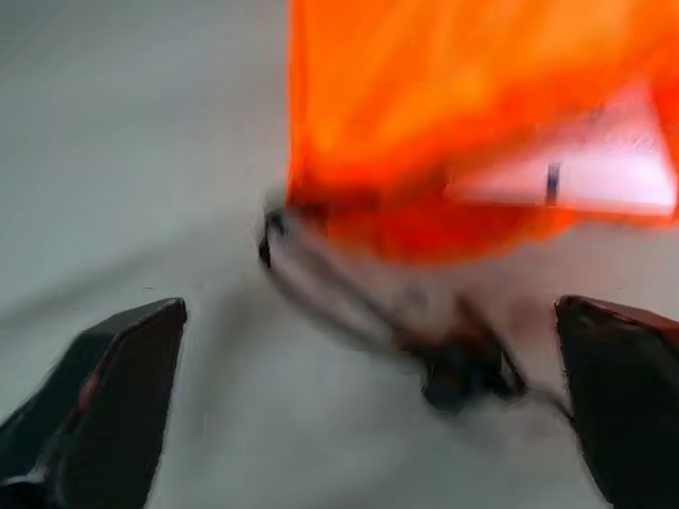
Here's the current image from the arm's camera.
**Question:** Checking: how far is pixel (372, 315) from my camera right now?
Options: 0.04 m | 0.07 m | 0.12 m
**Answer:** 0.12 m

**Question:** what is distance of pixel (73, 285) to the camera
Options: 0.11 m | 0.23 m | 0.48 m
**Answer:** 0.11 m

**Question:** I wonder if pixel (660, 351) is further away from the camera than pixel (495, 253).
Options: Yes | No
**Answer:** No

